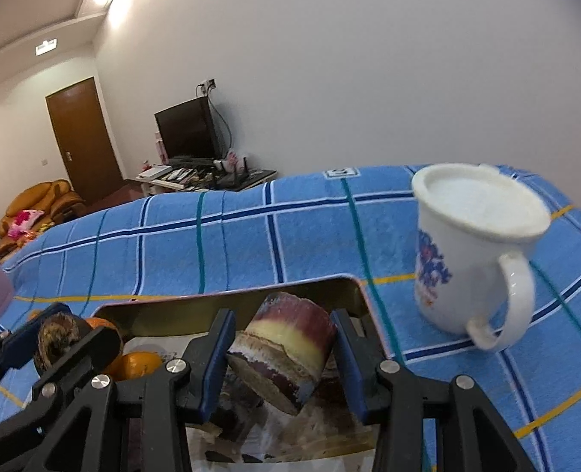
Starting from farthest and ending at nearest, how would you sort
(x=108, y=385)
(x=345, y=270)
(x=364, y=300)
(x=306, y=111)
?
(x=306, y=111) → (x=345, y=270) → (x=364, y=300) → (x=108, y=385)

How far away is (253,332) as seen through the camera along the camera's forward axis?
0.296ft

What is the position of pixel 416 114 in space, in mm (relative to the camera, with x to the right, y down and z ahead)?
(506, -489, 886)

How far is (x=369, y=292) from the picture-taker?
21.0cm

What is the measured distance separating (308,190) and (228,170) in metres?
1.38

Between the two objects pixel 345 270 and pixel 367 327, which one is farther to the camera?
pixel 345 270

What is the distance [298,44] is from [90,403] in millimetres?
1379

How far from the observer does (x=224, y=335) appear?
9.8cm

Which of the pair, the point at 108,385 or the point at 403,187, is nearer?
the point at 108,385

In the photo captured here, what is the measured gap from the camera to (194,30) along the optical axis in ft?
4.34

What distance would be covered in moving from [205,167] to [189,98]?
2.032 feet

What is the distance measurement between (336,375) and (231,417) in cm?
6.1

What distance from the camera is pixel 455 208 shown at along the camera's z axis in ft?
0.41

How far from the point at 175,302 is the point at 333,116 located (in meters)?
1.18

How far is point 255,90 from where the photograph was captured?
4.363 feet

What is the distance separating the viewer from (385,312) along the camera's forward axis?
190 millimetres

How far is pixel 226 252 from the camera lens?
0.25m

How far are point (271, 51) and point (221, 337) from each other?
144.2cm

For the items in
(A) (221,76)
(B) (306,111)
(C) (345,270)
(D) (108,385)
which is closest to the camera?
(D) (108,385)

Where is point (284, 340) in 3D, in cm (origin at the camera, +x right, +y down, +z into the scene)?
(-0.2, 3.6, 8.5)

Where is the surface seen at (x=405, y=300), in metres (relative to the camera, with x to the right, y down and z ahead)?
(0.094, 0.051, 0.195)

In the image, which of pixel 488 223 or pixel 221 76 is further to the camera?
pixel 221 76

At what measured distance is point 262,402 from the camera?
138 millimetres
